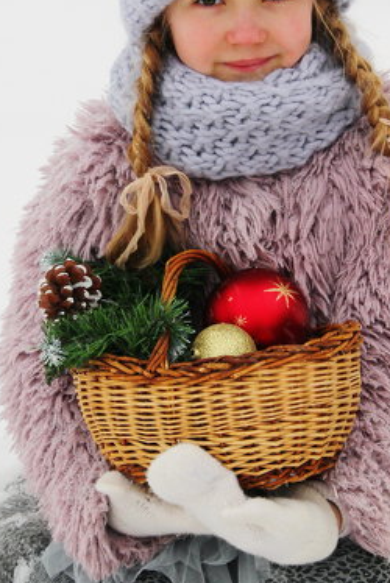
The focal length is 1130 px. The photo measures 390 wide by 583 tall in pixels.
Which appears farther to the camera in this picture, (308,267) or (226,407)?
(308,267)

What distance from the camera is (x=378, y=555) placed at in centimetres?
147

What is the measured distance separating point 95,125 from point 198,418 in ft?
1.59

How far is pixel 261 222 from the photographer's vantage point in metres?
1.47

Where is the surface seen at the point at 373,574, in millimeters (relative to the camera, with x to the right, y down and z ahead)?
(226, 358, 1472)

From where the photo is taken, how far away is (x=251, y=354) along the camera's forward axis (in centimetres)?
123

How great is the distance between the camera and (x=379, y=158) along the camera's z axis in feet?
4.78

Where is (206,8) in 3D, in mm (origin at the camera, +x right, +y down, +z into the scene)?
(15, -359, 1414)

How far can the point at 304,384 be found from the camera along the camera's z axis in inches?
49.6

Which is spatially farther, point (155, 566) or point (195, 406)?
point (155, 566)

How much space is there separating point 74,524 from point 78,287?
0.33 metres

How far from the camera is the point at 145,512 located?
4.57 feet

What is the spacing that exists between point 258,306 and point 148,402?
20 centimetres

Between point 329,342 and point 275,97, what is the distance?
0.32 m

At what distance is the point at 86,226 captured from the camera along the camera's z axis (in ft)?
4.94

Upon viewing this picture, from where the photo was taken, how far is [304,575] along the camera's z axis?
1.46 m

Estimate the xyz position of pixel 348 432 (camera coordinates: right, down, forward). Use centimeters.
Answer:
(19, 17, 140)

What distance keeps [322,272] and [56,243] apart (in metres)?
0.36

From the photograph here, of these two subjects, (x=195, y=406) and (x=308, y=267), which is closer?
(x=195, y=406)

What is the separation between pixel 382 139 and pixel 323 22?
0.60ft

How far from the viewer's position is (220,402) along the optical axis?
124 centimetres
